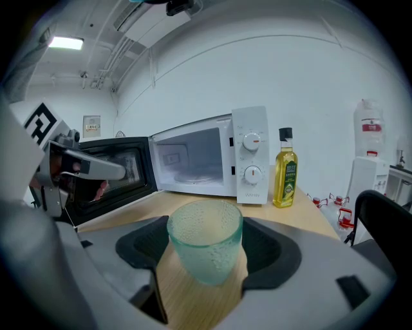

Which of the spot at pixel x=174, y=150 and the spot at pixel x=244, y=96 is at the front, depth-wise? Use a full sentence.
Out of the spot at pixel x=174, y=150 and the spot at pixel x=244, y=96, closest to the camera is the spot at pixel x=174, y=150.

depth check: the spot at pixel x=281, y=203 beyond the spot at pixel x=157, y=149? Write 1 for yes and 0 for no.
0

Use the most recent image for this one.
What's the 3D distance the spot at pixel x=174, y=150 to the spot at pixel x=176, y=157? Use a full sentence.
Taking depth into account, the spot at pixel x=174, y=150 and the spot at pixel x=176, y=157 are 4.7 centimetres apart.

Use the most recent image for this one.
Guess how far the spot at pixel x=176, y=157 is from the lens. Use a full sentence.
Measured from the camera, the spot at pixel x=176, y=157 is 54.8 centimetres away.

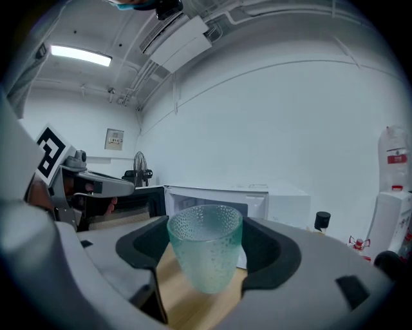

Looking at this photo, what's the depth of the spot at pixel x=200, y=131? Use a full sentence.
The spot at pixel x=200, y=131 lies at roughly 111.0 centimetres from the camera.

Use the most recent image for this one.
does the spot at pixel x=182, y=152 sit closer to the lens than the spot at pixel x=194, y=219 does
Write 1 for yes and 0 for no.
0

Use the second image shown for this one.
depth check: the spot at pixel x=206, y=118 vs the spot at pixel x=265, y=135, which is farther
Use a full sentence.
For the spot at pixel x=206, y=118 versus the spot at pixel x=265, y=135, the deeper object is the spot at pixel x=206, y=118.

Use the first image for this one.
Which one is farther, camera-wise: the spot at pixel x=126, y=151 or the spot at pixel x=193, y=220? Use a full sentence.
Of the two, the spot at pixel x=126, y=151 and the spot at pixel x=193, y=220, the farther is the spot at pixel x=126, y=151.

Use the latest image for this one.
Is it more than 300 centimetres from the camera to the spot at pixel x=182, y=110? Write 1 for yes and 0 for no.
0

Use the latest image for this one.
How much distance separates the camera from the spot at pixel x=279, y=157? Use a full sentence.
As far as I can tell, the spot at pixel x=279, y=157 is 64.7 centimetres from the camera.

